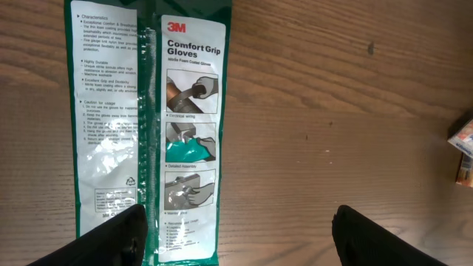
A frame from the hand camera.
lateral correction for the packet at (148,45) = left
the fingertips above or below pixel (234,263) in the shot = above
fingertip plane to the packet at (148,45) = 14.8 cm
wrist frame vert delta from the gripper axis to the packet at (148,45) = 4.9 cm up
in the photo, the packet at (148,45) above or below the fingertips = above
